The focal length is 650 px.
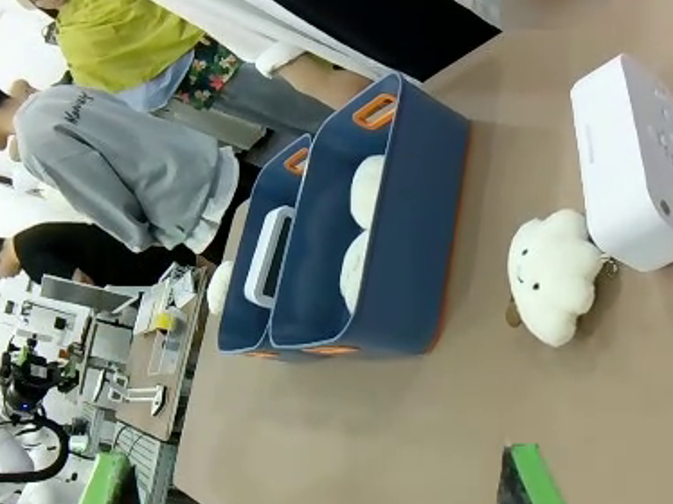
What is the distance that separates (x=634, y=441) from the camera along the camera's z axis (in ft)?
1.219

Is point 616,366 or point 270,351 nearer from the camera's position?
point 616,366

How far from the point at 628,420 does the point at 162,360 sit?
209.7 cm

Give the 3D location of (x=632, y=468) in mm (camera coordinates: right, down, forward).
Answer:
(186, 135, 365)

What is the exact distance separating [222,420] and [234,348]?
0.808 ft

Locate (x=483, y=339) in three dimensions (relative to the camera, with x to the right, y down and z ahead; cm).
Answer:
(12.4, 7.4, 54.2)

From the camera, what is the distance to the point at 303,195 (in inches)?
29.76

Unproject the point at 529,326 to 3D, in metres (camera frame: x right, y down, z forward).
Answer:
(0.137, 0.052, 0.447)

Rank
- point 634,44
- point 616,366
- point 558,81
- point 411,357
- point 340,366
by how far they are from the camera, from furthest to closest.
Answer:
point 340,366 → point 411,357 → point 558,81 → point 634,44 → point 616,366

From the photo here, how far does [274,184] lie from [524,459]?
0.838 m

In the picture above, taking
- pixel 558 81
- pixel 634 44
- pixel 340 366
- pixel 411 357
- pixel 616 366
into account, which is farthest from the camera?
pixel 340 366

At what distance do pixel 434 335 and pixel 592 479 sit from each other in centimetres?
23.4

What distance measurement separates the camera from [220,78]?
7.278 feet

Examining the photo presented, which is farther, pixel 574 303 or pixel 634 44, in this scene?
pixel 634 44

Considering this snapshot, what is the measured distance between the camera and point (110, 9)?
6.851 ft

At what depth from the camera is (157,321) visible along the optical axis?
2232 mm

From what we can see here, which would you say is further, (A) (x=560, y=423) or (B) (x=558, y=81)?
(B) (x=558, y=81)

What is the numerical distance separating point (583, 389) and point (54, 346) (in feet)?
15.601

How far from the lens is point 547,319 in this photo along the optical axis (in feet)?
1.411

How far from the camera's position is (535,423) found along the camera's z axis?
455 mm

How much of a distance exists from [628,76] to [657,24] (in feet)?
0.409

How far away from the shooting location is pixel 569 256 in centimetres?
42.7

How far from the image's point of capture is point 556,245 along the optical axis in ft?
1.432
